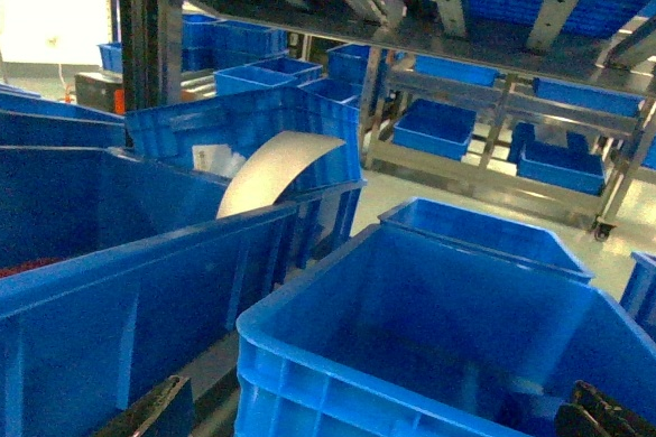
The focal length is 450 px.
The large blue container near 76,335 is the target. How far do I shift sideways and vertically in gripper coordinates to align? Left 19.5 centimetres and down 12.8 centimetres.
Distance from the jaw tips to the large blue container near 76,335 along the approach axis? 18.2 centimetres.
